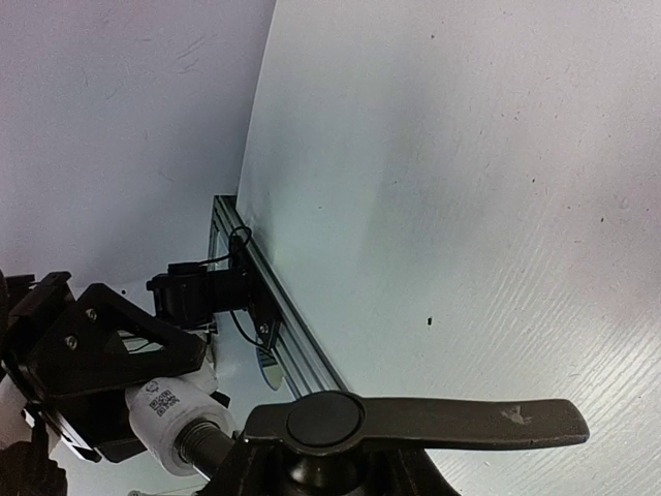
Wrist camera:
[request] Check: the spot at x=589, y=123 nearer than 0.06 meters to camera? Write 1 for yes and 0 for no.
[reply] 0
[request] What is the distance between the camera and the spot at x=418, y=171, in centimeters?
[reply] Depth: 25.3 centimeters.
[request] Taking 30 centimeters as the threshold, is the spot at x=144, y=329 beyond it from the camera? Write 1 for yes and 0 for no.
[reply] 0
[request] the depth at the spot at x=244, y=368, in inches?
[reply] Looks like 25.1 inches.
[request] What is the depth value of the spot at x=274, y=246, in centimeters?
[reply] Its depth is about 49.3 centimeters.
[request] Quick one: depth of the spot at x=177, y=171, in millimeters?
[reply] About 558 millimeters.
